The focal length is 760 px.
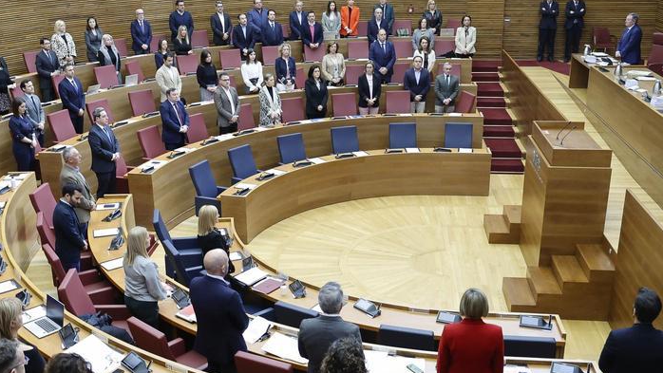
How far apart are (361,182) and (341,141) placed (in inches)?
28.8

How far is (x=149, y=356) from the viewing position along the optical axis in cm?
487

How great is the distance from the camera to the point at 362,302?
636 cm

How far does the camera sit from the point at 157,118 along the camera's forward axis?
36.3 feet

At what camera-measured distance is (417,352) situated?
5339 millimetres

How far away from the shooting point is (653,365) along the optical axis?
183 inches

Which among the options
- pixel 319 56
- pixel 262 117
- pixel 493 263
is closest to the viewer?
pixel 493 263

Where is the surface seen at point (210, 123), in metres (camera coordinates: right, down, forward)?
(-1.90, -0.98, 11.77)

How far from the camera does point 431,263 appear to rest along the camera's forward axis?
927cm

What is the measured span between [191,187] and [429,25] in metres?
7.06

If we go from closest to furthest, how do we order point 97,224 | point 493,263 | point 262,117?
point 97,224 < point 493,263 < point 262,117

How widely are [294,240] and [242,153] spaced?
1462mm

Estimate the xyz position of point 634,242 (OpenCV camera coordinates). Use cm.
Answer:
(278, 53, 737)

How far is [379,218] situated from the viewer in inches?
421

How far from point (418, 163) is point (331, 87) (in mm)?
2115

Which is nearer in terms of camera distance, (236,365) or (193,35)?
(236,365)

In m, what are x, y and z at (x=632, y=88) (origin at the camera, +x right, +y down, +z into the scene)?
(3.72, -1.21, 10.00)

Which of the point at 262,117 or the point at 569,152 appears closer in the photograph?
the point at 569,152

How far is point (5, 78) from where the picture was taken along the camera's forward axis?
11.0m

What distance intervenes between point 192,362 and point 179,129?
566cm

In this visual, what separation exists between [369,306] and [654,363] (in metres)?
2.28

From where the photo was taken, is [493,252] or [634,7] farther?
[634,7]

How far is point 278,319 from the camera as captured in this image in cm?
610
